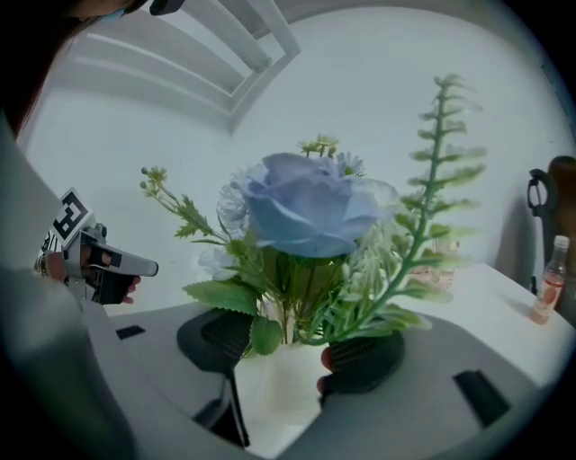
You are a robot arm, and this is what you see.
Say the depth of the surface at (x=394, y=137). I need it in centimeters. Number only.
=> 38.2
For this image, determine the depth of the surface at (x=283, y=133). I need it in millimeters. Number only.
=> 566
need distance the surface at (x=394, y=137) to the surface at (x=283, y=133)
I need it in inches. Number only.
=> 18.6
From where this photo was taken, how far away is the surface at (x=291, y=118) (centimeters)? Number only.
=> 53.9
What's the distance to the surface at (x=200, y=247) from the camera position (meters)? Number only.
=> 0.518
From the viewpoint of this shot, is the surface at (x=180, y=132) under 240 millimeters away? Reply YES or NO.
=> NO
